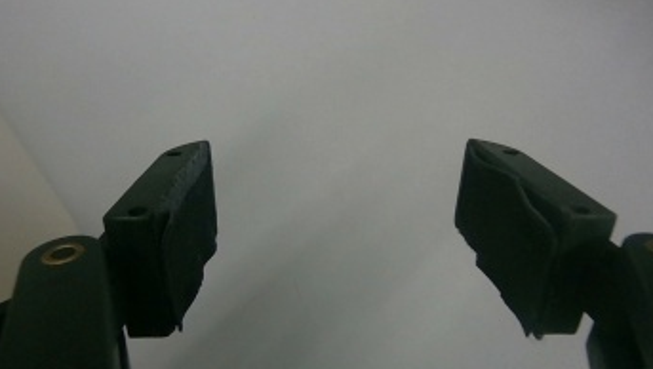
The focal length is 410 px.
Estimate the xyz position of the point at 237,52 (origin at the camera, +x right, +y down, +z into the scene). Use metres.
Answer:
(-0.044, -0.065, 0.203)

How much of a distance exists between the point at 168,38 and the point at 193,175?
0.136 m

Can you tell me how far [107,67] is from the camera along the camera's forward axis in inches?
7.43

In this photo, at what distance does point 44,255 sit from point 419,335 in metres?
0.138

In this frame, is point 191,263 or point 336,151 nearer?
point 191,263

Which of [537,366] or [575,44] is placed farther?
[575,44]

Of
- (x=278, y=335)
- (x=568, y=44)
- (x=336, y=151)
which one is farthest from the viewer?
(x=568, y=44)

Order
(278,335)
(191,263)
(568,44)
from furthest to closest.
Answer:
(568,44) → (278,335) → (191,263)

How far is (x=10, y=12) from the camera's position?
192mm

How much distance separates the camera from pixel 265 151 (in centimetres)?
18.5

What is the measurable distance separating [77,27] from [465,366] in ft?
0.759

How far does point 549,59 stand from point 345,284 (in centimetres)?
16.9

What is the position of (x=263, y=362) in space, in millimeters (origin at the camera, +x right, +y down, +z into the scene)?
(-24, 67, 154)

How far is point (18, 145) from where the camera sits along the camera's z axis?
0.169 meters

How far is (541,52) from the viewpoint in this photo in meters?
0.231

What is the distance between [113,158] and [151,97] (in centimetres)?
3.4

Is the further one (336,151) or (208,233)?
(336,151)

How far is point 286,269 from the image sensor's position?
0.168 meters

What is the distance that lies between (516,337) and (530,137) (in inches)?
3.80

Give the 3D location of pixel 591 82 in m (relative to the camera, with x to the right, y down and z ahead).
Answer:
(0.142, -0.055, 0.228)

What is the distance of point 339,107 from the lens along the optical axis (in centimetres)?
19.9

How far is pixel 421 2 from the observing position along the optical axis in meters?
0.232

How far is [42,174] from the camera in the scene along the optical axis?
0.166 m
